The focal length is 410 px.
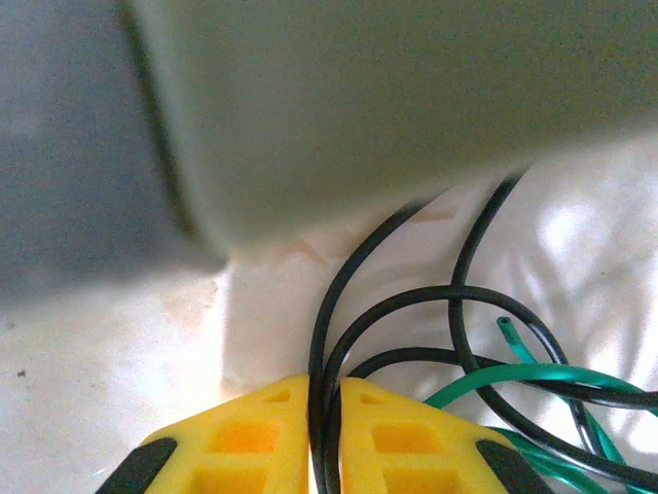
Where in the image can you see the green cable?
[516,372]

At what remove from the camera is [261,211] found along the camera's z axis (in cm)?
9.6

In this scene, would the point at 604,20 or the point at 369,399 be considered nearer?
the point at 369,399

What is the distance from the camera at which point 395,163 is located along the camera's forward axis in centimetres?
10.1

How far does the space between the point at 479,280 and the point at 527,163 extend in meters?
0.034

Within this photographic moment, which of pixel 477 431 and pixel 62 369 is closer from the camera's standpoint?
pixel 477 431

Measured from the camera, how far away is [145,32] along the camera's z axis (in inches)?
3.67

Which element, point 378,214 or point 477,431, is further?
point 378,214

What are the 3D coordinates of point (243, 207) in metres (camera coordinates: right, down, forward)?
(-0.019, -0.010, 0.096)

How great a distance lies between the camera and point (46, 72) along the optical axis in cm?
9.0

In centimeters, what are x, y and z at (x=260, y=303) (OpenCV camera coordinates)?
(-1.4, 1.2, 9.5)

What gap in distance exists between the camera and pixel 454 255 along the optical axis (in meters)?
0.102

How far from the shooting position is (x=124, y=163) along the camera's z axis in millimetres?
92

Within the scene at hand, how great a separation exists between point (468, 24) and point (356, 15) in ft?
0.100

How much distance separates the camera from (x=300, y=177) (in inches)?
3.83

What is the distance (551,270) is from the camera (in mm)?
104

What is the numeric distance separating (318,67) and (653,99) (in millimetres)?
94

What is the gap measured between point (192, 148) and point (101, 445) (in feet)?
0.229
